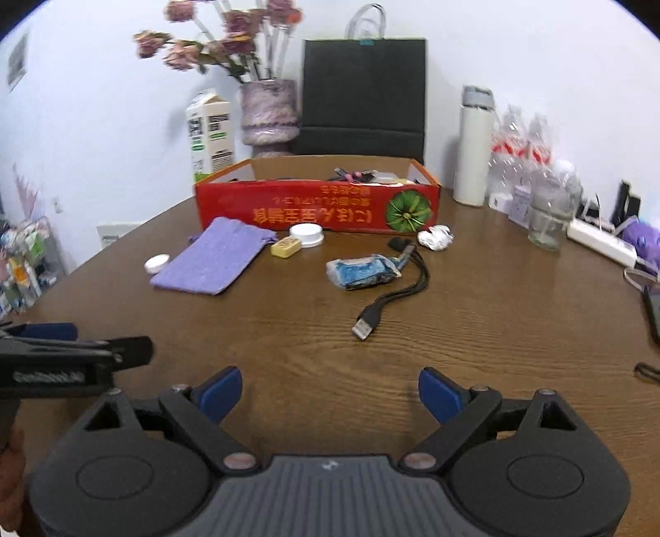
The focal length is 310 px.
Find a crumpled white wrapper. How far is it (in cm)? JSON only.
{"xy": [435, 238], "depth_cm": 34.8}
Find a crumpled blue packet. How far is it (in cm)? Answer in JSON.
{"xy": [361, 271], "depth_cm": 27.8}
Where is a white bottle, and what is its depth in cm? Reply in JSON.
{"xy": [474, 145], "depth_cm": 46.6}
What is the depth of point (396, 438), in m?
0.156
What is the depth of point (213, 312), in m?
0.255
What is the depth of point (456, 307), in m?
0.258
